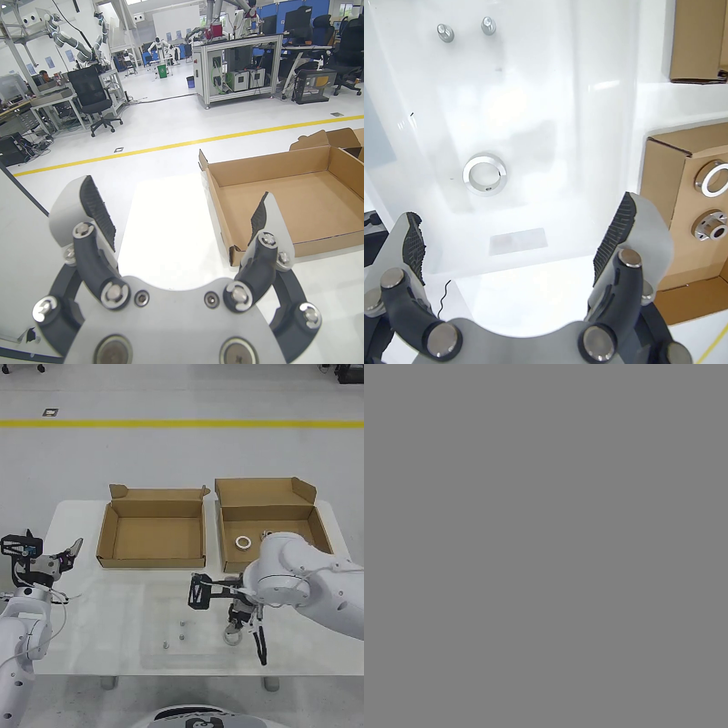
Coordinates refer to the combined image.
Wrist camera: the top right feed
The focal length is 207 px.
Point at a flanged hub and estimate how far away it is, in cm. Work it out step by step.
Location: (710, 226)
Opposite edges: (692, 226), (726, 224)
Apparent size = √((726 - 692)² + (226 - 224)²) = 34 px
Actual size ≈ 4.7 cm
Depth = focal length × actual size / apparent size = 207 × 4.7 / 34 = 28.6 cm
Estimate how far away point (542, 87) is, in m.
0.206
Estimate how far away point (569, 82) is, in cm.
20.5
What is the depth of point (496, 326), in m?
0.406
